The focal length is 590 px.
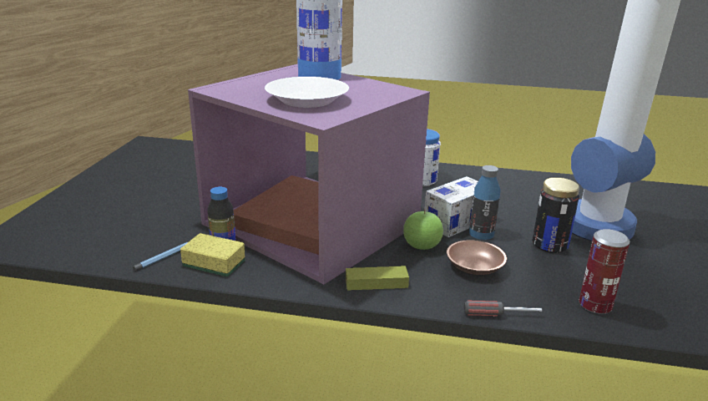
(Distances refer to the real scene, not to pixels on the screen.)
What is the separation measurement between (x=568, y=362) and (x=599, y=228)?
102.8 centimetres

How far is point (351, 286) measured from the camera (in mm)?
1014

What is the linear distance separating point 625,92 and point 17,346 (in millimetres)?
2046

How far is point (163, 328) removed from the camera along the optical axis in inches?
84.67

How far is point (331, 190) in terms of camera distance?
0.97 m

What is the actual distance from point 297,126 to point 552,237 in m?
0.54

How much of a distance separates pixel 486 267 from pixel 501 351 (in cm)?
111.0

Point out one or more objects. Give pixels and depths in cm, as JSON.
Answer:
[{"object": "pencil", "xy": [158, 257], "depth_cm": 108.1}, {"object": "sponge", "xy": [213, 255], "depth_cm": 103.8}, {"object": "bottle", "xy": [485, 205], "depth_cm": 115.2}, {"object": "bowl", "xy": [476, 256], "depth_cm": 111.7}]

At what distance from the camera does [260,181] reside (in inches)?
51.21

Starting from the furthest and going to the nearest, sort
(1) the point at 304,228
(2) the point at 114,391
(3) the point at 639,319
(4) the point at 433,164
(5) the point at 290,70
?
1. (2) the point at 114,391
2. (4) the point at 433,164
3. (5) the point at 290,70
4. (1) the point at 304,228
5. (3) the point at 639,319

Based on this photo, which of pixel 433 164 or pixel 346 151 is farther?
pixel 433 164

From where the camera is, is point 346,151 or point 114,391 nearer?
point 346,151

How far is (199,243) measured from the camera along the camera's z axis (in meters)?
1.07

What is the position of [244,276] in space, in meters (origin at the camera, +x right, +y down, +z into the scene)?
(-0.194, 0.135, 1.046)

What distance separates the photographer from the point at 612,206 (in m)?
1.18

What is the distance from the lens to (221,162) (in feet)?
3.93

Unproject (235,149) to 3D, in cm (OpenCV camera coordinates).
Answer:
(-24.3, -10.6, 121.7)

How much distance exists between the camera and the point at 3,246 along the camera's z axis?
3.678 feet
